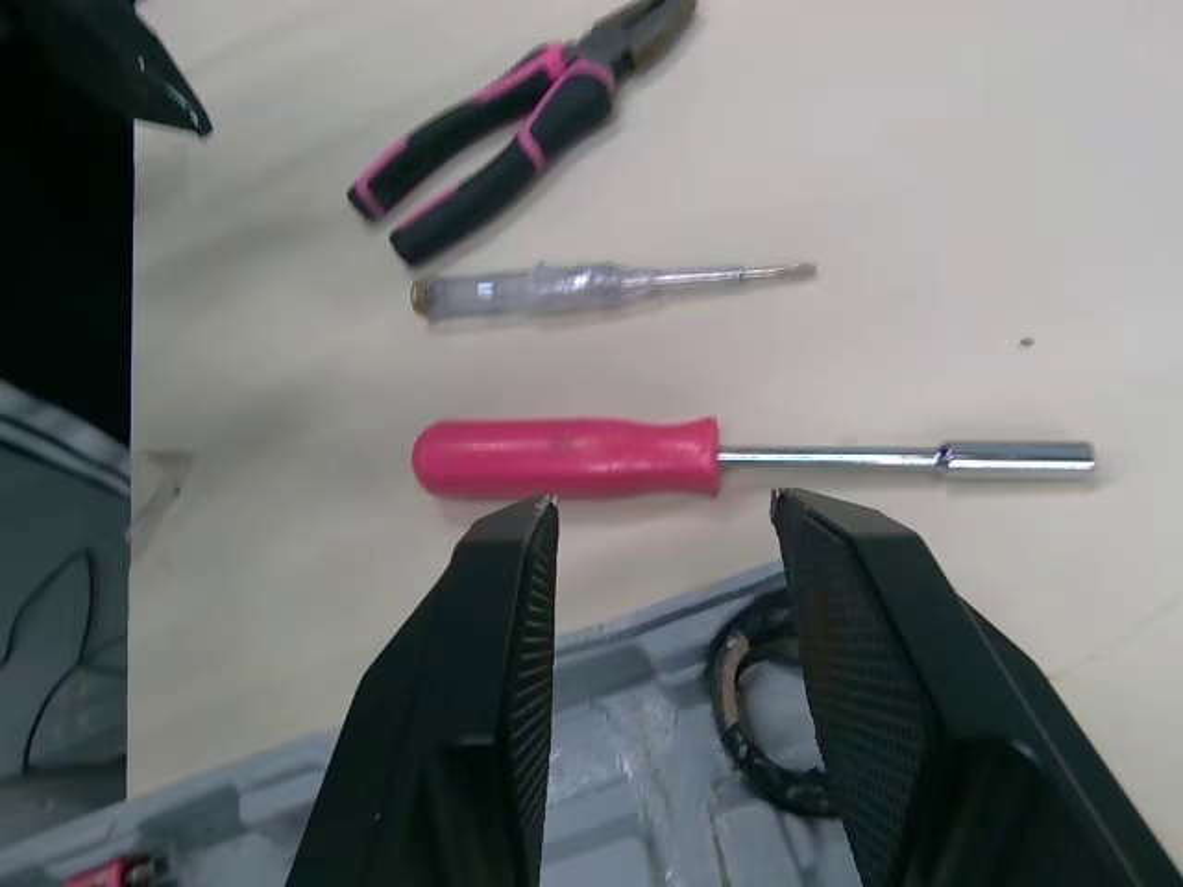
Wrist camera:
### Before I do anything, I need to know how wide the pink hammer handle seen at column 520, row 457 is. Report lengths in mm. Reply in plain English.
The physical width of the pink hammer handle seen at column 520, row 457 comes out to 21 mm.

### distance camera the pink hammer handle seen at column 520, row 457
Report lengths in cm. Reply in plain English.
Relative to the camera, the pink hammer handle seen at column 520, row 457 sits at a depth of 20.5 cm.

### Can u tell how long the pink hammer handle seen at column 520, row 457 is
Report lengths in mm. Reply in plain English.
Along its longest axis, the pink hammer handle seen at column 520, row 457 measures 88 mm.

